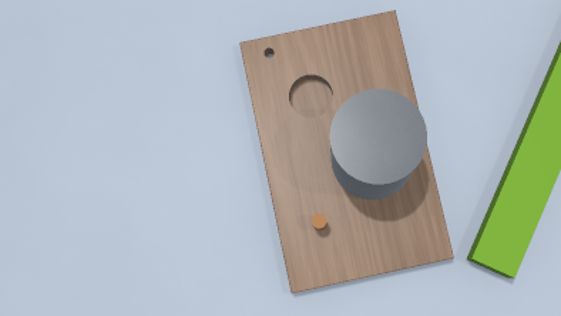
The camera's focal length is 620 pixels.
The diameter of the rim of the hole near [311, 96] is 22 mm.
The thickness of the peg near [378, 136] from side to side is 40 mm.
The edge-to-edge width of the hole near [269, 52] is 5 mm.
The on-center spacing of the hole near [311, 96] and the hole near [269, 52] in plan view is 30 mm.
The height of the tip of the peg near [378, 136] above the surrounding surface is 49 mm.
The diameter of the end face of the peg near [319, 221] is 7 mm.
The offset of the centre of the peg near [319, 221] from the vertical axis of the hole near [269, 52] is 89 mm.
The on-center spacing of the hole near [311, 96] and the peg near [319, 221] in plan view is 63 mm.
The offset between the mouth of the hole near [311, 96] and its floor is 7 mm.
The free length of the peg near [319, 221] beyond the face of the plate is 14 mm.
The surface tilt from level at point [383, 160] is 0 deg.
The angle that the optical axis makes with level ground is 77 deg.
